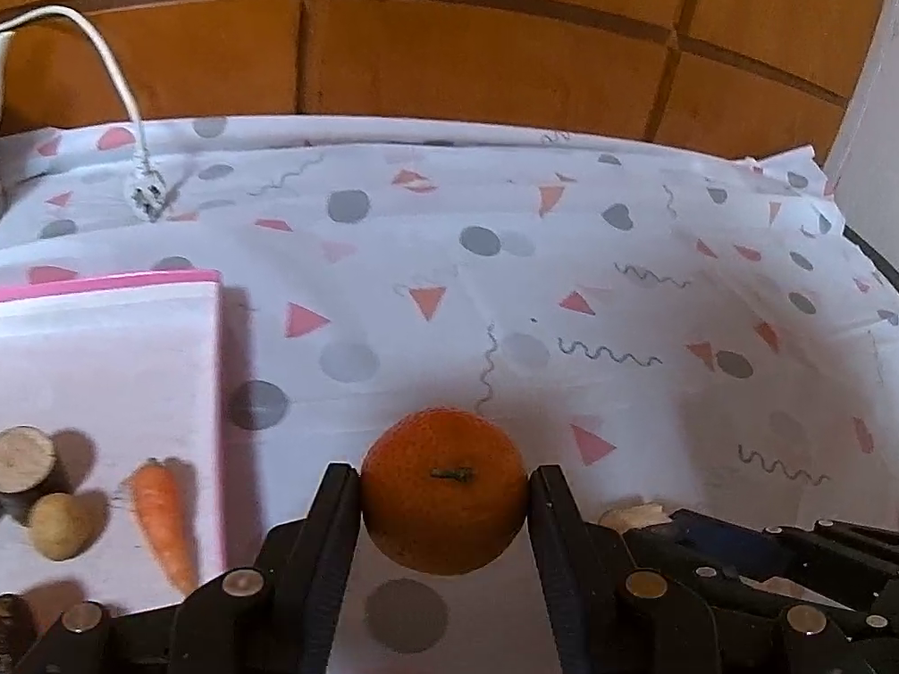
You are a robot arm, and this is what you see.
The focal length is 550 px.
Prompt: Could you tell me the width of the orange mandarin?
[A] 1.8 cm [B] 3.5 cm
Response: B

Prompt: Which one is closer up, the orange mandarin or the pale round fruit?
[A] the orange mandarin [B] the pale round fruit
Response: A

Prompt: What's the distance from my viewpoint to the carrot?
[A] 36.1 cm [B] 17.8 cm
Response: B

